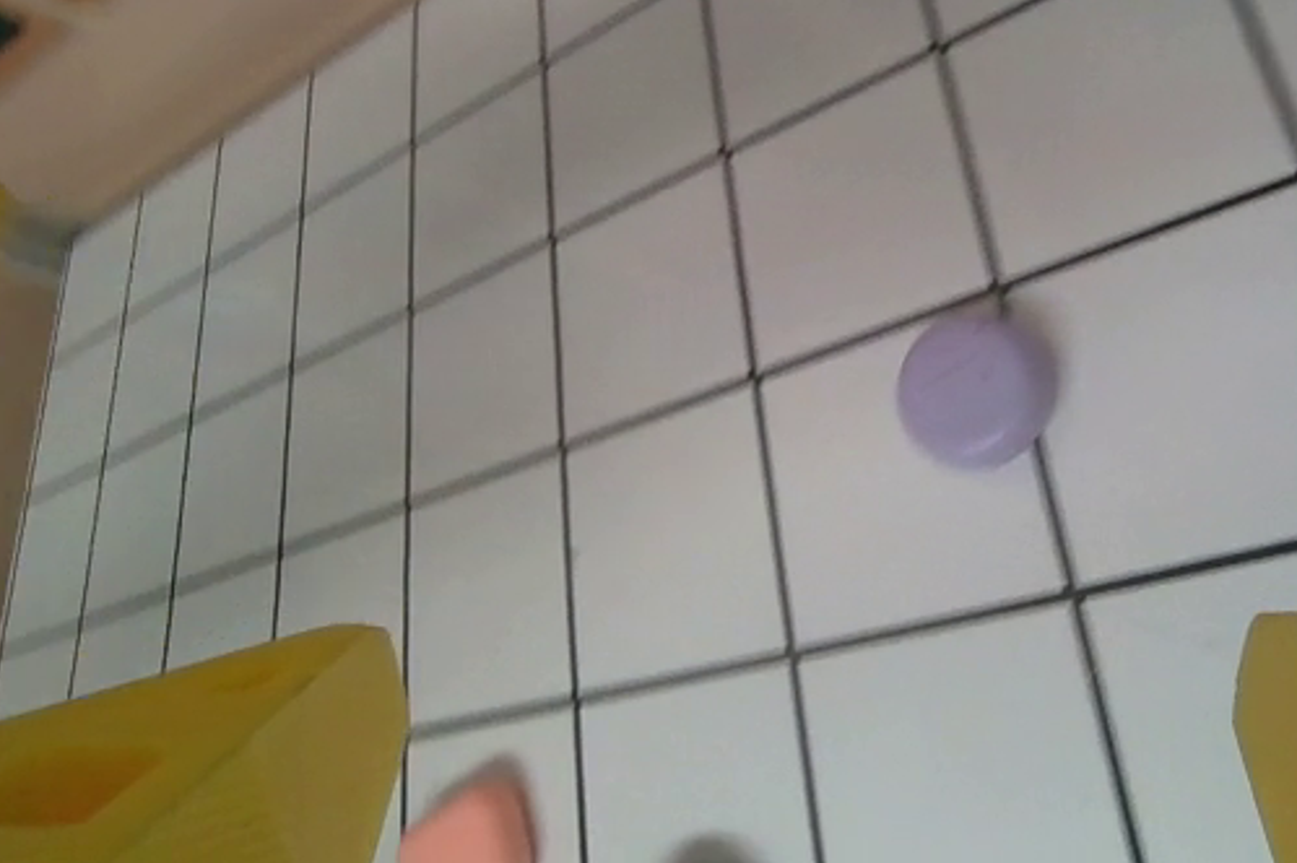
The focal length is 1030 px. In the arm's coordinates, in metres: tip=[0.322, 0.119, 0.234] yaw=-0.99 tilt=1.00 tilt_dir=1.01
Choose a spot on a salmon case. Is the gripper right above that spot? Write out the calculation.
Salmon case: pixel (466, 843)
Where the gripper would land: (1287, 703)
Gap right in the picture: about -0.288 m
Gap up in the picture: about -0.042 m
Picture right, in the arm's axes = (cos(yaw), sin(yaw)) = (cos(-0.99), sin(-0.99)) = (0.549, -0.836)
Picture up, in the arm's axes = (-sin(yaw), cos(yaw)) = (0.836, 0.549)
Move = gap right * picture right + gap up * picture up = -0.288 * (0.549, -0.836) + (-0.042) * (0.836, 0.549) = (-0.193, 0.218) m
Target = tip + move = (0.322, 0.119) + (-0.193, 0.218) = (0.129, 0.337) m
Distance to move = sqrt((-0.193)^2 + 0.218^2) = 0.291 m
Lined up (within 0.02 m)? 0.291 >= 0.02, so no
